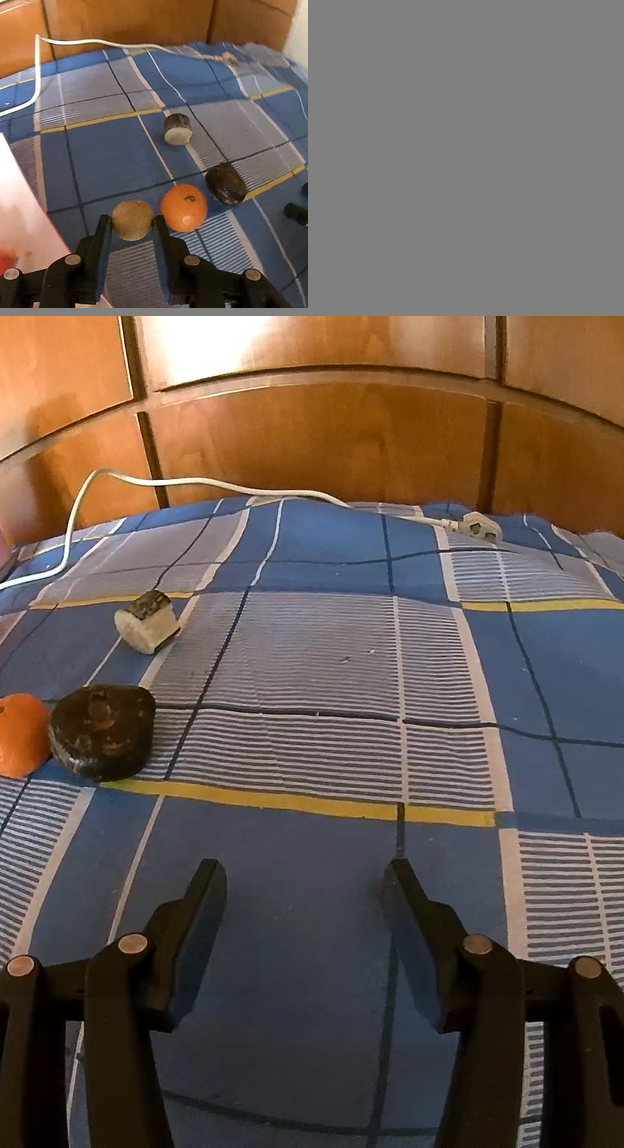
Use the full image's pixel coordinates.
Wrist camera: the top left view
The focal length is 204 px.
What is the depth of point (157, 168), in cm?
21.5
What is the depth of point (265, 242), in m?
0.161
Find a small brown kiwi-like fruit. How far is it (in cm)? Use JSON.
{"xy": [132, 219], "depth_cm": 11.7}
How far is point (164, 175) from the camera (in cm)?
21.0
